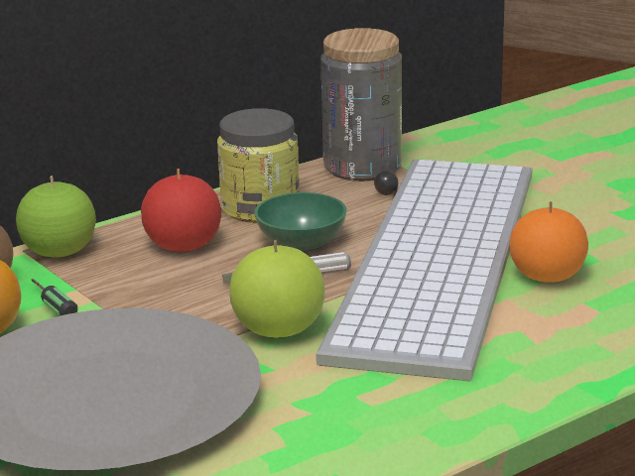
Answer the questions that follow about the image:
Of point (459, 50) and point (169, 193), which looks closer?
point (169, 193)

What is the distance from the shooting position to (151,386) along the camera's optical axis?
1.185m

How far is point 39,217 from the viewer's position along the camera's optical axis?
1.376m

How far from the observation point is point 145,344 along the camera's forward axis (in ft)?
4.074

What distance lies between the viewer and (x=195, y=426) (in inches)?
43.83

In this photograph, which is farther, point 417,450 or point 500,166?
point 500,166

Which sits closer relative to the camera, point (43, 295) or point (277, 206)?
point (43, 295)

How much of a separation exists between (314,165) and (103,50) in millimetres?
373

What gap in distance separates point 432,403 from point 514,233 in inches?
9.29

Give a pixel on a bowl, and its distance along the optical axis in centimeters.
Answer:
[301,216], 145.9 centimeters

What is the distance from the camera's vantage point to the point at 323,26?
6.622 ft

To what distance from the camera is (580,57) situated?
13.047 feet

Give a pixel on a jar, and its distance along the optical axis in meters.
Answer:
(256, 160), 1.443 meters

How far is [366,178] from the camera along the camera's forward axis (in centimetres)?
156.2

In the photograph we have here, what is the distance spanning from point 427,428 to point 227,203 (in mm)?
434

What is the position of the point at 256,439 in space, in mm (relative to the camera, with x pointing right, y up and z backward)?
(-47, -155, -1118)

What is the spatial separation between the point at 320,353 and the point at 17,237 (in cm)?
74.8

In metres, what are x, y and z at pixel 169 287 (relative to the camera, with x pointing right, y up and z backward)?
(-0.138, -0.046, -1.354)

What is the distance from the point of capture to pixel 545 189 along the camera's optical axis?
1.539 meters
